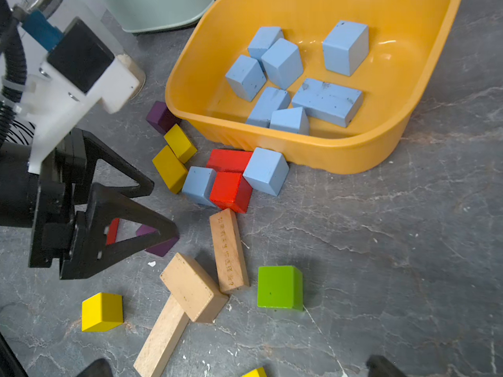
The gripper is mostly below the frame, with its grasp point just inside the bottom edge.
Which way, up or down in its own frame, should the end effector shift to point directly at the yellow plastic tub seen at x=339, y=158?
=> up
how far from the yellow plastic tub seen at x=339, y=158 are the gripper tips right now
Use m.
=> 0.163 meters
